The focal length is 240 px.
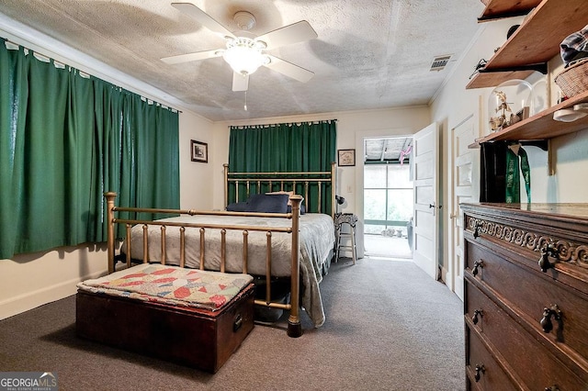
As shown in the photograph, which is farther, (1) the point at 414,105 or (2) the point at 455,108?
(1) the point at 414,105

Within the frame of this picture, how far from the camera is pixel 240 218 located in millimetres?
2984

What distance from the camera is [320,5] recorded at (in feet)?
5.54

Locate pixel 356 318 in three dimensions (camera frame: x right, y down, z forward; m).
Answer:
(0.54, 1.07, 2.11)

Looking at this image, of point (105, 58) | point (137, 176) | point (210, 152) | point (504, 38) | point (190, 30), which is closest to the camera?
point (504, 38)

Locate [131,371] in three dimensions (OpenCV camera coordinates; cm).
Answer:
(-97, 105, 144)

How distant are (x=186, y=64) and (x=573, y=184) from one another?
310 cm

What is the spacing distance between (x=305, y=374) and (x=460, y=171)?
238 centimetres

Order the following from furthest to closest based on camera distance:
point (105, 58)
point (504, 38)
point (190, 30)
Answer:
point (105, 58) → point (190, 30) → point (504, 38)

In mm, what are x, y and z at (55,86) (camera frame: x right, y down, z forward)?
(-2255, -1030, 2283)

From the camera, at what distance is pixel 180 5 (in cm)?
131

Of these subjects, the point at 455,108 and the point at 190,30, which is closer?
the point at 190,30

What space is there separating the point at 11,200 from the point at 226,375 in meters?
2.26

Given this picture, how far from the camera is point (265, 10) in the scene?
173cm

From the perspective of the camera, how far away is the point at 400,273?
129 inches

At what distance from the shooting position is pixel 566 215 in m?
0.58

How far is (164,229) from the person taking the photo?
84.6 inches

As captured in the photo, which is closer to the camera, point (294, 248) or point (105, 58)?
point (294, 248)

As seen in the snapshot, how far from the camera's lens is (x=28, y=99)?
212 cm

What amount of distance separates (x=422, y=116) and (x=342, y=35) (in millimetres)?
2391

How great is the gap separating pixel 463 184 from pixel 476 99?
0.79m

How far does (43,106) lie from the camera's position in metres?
2.20

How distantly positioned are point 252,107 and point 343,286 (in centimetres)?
295
